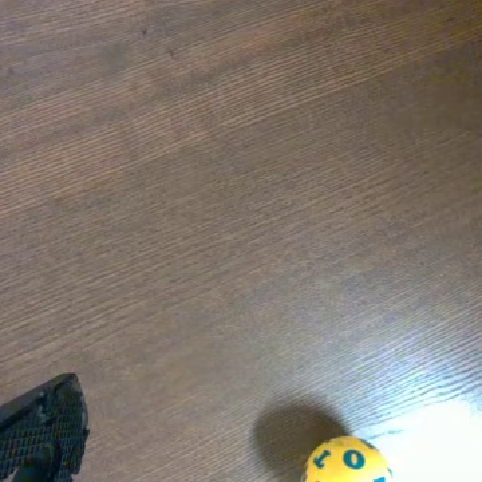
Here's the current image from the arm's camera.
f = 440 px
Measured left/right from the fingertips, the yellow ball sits 34 millimetres right.
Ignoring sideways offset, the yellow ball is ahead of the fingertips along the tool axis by 126 millimetres.
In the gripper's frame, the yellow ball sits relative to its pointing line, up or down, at 179 millimetres down.
